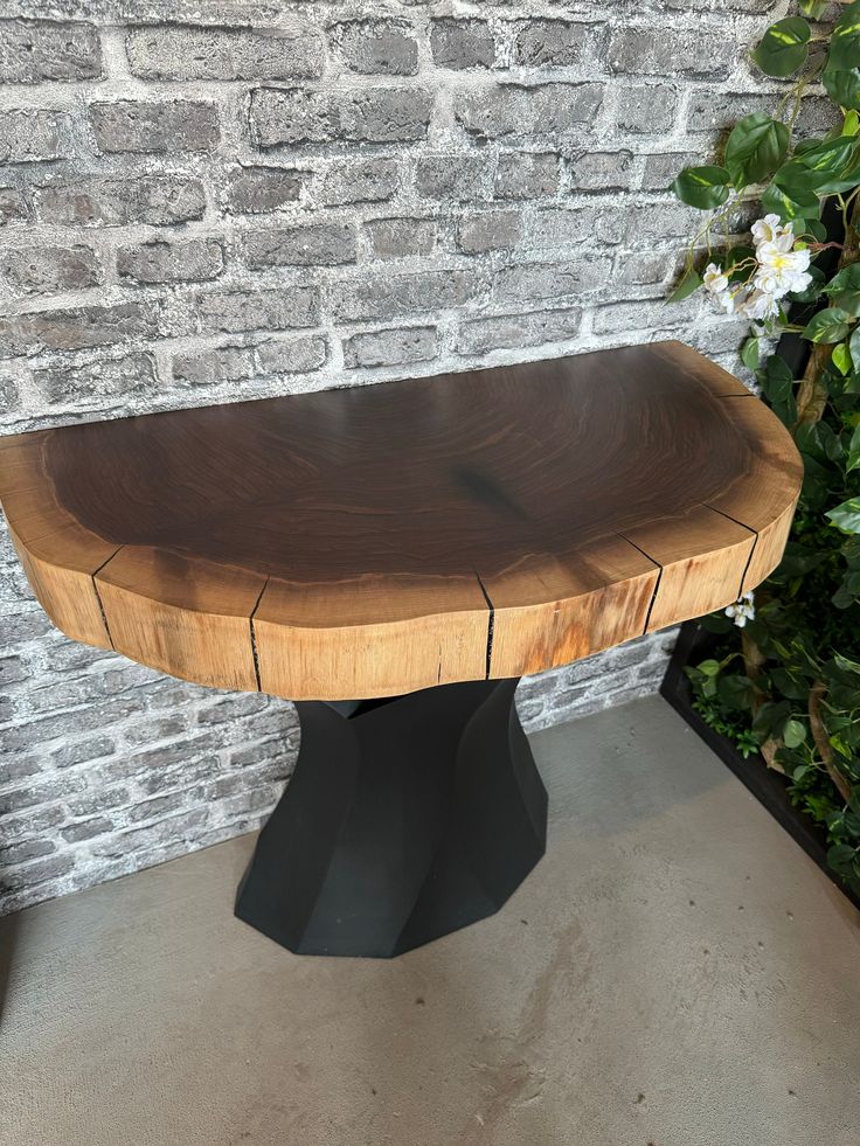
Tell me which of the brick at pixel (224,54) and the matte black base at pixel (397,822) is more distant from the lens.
The matte black base is farther.
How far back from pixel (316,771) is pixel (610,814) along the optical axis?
Just about 29.9 centimetres.
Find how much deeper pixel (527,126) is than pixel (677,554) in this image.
21.6 centimetres more distance.
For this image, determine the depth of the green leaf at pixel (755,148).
Approximately 117.6 centimetres.
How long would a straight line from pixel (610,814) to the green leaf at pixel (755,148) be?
Estimated: 95.3 centimetres.
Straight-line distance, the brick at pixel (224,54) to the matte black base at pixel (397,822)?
Somewhere around 87.3 centimetres.
